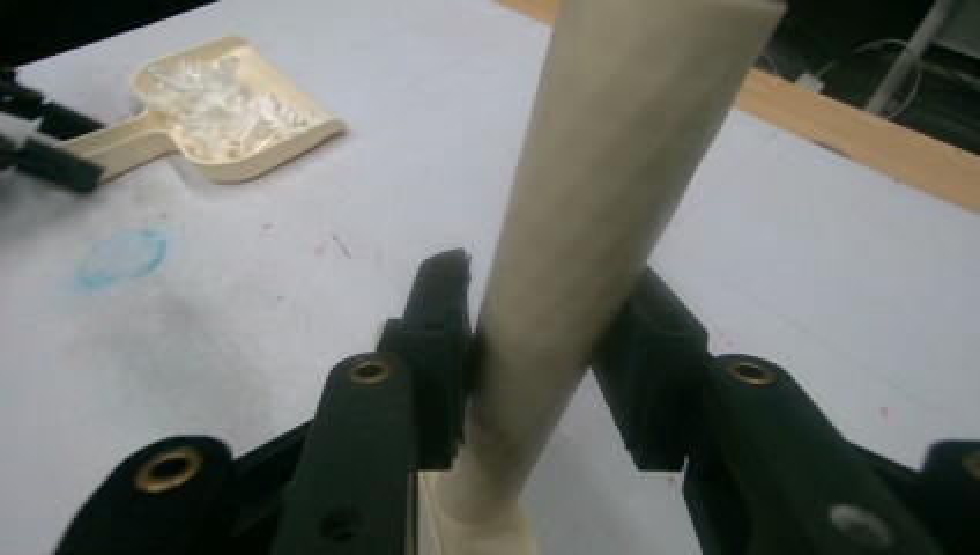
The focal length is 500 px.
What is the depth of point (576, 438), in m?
0.224
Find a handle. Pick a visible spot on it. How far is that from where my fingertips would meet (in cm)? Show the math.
Where the fingertips would meet: at (528, 306), depth ≈ 11.2 cm
Handle: at (121, 146), depth ≈ 34.5 cm
Forward = object depth - fingertip depth = 34.5 - 11.2 = 23.3 cm
Right of the fingertips ≈ -26.4 cm
Down from the fingertips ≈ -9.7 cm
Straight-line distance = sqrt(forward^2 + right^2 + down^2) = sqrt(23.3^2 + (-26.4)^2 + (-9.7)^2) = 36.5 cm
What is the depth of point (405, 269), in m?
0.289
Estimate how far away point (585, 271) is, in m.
0.074
